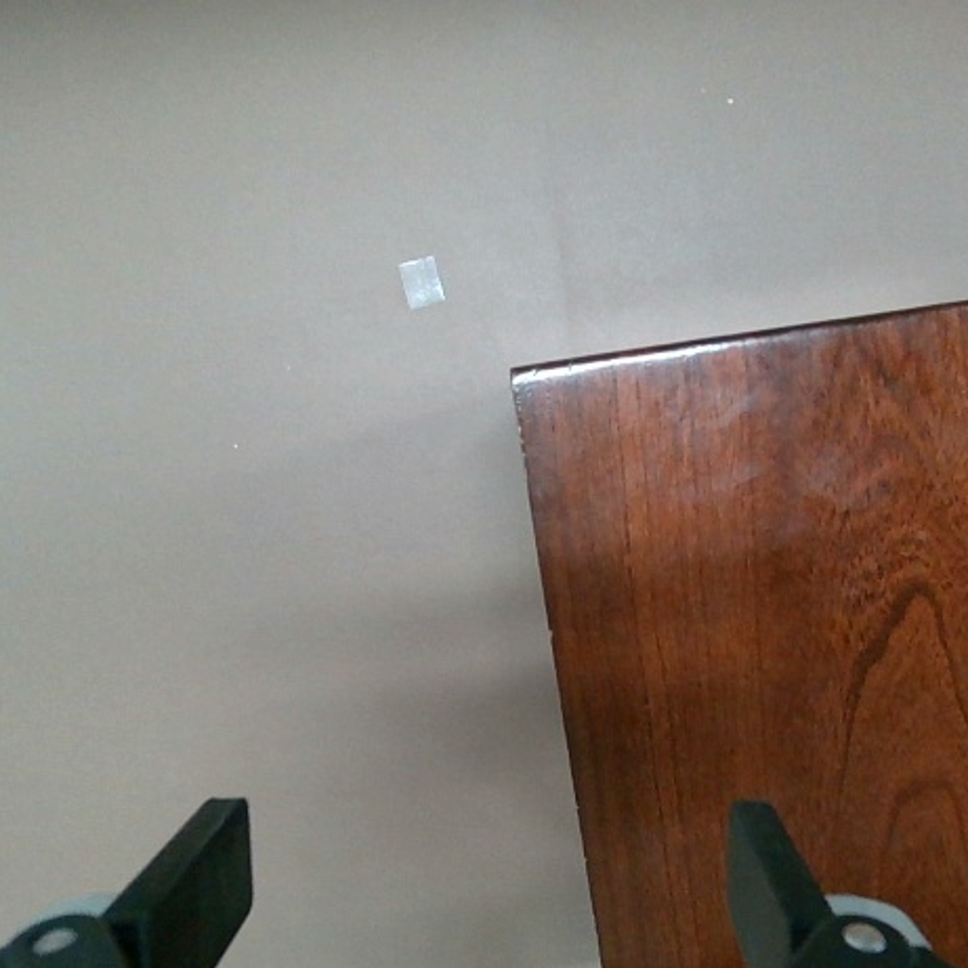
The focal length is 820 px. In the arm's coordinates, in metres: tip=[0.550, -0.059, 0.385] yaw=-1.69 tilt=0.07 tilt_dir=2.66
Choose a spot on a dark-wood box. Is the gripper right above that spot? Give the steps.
Dark-wood box: at (851, 651)
Going straight down, the gripper lands at: (540, 519)
Gap right in the picture: about 0.138 m
Gap up in the picture: about -0.027 m
Picture right, in the arm's axes = (cos(yaw), sin(yaw)) = (cos(-1.69), sin(-1.69)) = (-0.119, -0.993)
Picture up, in the arm's axes = (-sin(yaw), cos(yaw)) = (0.993, -0.119)
Move = gap right * picture right + gap up * picture up = 0.138 * (-0.119, -0.993) + (-0.027) * (0.993, -0.119) = (-0.043, -0.134) m
New position = tip + move = (0.550, -0.059) + (-0.043, -0.134) = (0.507, -0.193) m
Distance to move = sqrt((-0.043)^2 + (-0.134)^2) = 0.141 m
Lined up (within 0.02 m)? 0.141 >= 0.02, so no
